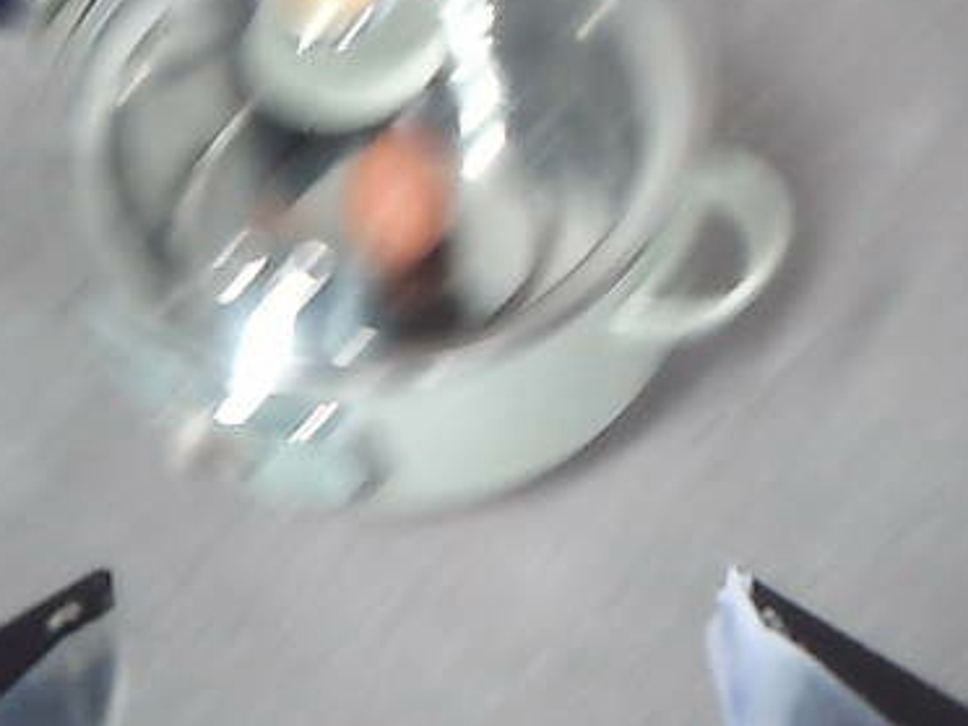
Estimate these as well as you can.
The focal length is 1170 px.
In the picture from the camera on the wrist, what's the up/down difference between the lid at pixel 391,97 and the gripper's direction line?
Up by 18 millimeters.

What's the sideways correction so the jaws line up with the lid at pixel 391,97?
Left by 9 millimeters.

